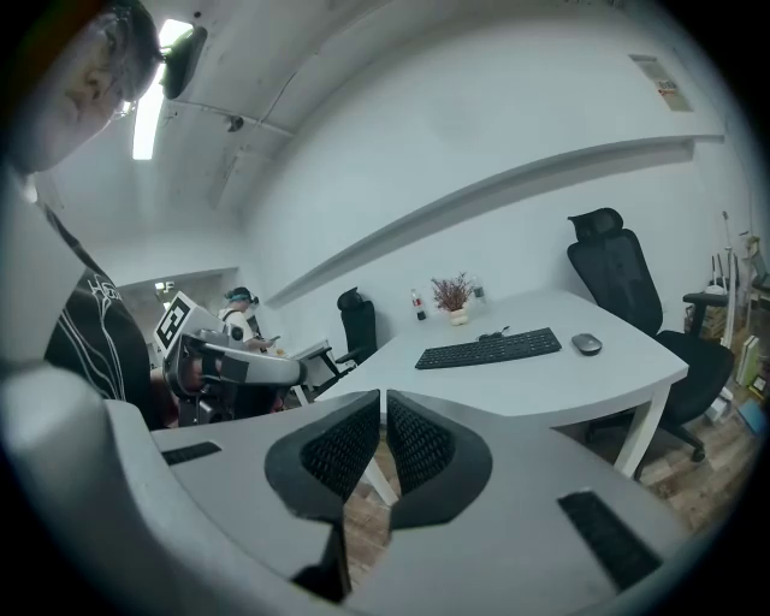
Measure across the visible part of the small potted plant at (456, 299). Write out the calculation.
Real span ≈ 17.3 cm
Opposite edges: (437, 304), (469, 296)
Span in pixels = √((469 - 437)² + (304 - 296)²) = 33 px
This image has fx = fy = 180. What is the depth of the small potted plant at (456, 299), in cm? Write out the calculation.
Distance = focal length · real span / span in pixels = 180 · 17.3 / 33 = 94.4 cm
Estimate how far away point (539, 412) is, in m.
0.236
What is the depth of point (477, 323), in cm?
83.9
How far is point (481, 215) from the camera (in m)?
1.034
